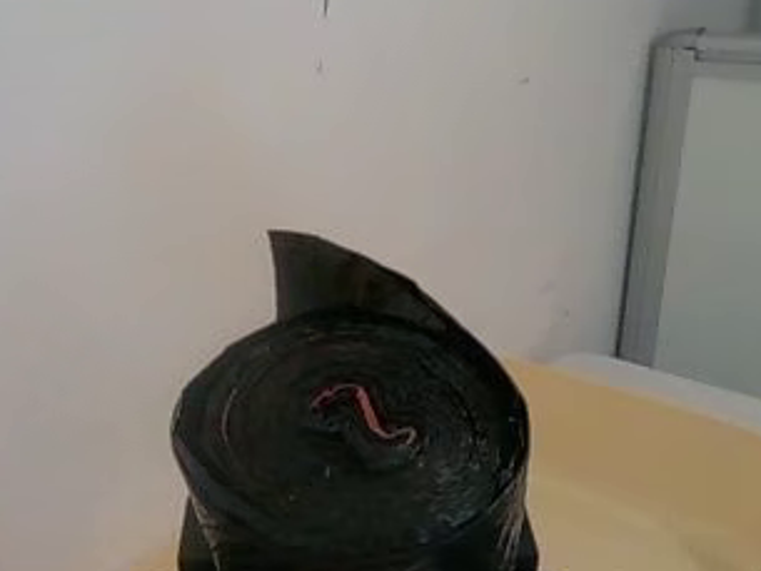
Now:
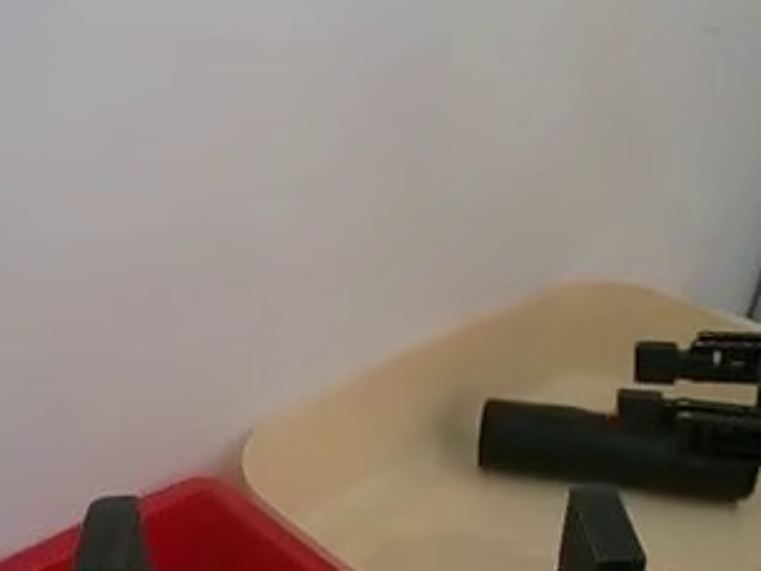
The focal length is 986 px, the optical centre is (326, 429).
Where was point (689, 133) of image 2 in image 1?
[521, 185]
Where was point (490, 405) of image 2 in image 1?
hidden
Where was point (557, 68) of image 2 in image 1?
[364, 153]
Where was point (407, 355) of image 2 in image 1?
hidden
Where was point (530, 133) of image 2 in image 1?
[347, 224]
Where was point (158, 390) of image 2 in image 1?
out of view
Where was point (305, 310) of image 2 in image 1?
[125, 465]
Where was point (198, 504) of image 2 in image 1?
out of view
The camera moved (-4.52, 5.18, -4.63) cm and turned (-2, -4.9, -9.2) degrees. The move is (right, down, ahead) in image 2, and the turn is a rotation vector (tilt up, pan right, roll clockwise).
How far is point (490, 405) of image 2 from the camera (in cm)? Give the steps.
Match in image 1: hidden, so can't triangulate
Depth by eye ≈ 64.1 cm
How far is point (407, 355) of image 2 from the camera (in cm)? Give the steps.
Match in image 1: hidden, so can't triangulate
Depth by eye ≈ 60.8 cm
